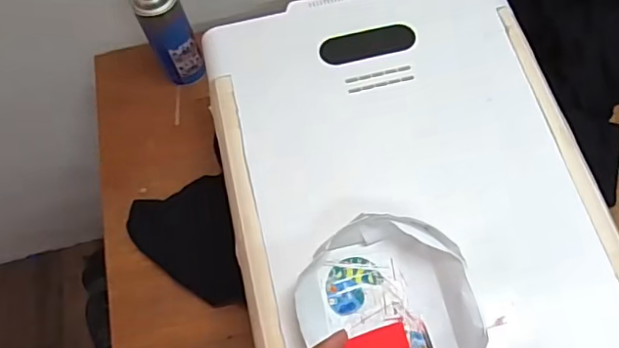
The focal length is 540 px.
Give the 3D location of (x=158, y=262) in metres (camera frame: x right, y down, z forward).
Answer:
(-0.206, 0.122, 0.771)

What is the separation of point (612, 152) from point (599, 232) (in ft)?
0.862

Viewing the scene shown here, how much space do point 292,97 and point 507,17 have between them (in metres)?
0.297

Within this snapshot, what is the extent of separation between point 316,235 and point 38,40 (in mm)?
1686

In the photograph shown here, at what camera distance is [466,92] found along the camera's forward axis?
64.1 cm

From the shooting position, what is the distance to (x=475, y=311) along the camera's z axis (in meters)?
0.491

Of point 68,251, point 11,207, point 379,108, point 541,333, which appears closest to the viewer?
point 541,333

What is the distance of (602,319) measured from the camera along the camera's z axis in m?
0.522

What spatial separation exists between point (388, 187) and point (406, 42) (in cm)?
19.8

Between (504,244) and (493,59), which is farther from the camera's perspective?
(493,59)

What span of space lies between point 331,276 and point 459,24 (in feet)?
1.179

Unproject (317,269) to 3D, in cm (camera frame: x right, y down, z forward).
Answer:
(0.9, 9.9, 56.7)

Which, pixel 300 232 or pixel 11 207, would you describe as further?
pixel 11 207

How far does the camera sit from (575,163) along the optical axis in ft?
1.957

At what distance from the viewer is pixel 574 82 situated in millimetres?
764

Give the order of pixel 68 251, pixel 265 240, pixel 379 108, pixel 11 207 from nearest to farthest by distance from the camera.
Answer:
1. pixel 265 240
2. pixel 379 108
3. pixel 68 251
4. pixel 11 207

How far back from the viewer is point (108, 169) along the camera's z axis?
0.823 meters

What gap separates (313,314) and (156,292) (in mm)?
266

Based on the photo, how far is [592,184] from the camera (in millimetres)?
586

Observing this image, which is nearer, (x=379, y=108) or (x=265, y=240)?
(x=265, y=240)

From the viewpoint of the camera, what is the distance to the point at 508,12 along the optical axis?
27.23 inches

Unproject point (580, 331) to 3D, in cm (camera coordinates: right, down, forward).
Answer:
(26.9, 15.7, 51.8)

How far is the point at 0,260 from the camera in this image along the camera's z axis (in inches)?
67.24
